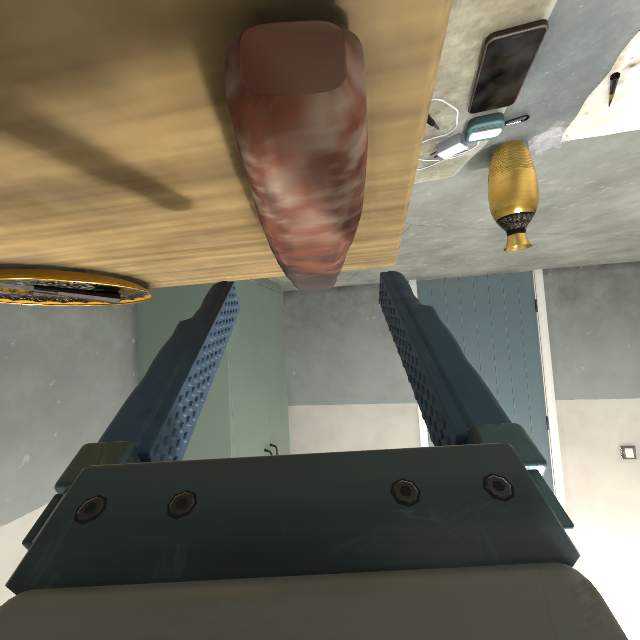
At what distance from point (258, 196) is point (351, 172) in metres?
0.03

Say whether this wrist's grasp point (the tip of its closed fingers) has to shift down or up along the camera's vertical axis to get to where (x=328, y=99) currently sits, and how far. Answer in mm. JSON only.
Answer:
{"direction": "up", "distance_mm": 32}

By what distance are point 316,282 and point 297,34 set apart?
0.19 metres

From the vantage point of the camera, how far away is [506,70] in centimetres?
51.0

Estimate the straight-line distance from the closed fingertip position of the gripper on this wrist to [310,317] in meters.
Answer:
2.42

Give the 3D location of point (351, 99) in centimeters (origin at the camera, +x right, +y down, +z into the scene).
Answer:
(0.7, -4.7, 7.1)

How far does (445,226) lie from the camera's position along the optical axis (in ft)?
4.18

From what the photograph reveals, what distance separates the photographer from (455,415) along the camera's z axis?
0.268ft

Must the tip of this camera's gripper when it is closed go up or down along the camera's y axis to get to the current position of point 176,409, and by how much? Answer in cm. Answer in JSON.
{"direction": "down", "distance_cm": 3.9}

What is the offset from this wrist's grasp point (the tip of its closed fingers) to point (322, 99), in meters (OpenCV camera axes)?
(0.006, -0.032, -0.098)

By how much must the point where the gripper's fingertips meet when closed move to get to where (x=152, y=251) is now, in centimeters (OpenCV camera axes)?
(-11.8, -3.6, 7.7)

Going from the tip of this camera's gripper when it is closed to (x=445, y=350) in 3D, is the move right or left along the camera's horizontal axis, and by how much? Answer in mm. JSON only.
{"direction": "right", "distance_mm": 45}

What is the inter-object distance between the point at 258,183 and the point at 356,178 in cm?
2.9

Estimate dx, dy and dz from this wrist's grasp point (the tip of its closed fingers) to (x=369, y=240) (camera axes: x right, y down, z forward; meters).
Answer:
(0.043, -0.045, 0.080)

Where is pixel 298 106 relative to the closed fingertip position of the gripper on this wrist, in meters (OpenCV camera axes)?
(0.001, -0.031, -0.098)

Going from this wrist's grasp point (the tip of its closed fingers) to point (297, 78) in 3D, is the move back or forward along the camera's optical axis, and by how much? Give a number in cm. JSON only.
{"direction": "back", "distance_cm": 9.9}

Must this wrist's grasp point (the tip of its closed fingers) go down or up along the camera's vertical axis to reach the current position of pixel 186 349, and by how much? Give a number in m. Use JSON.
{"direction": "down", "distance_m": 0.024}

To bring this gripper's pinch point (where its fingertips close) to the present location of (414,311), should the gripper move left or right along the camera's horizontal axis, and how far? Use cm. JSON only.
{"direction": "right", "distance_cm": 4.2}

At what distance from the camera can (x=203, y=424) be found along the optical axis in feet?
4.82

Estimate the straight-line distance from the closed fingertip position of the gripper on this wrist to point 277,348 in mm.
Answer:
2032
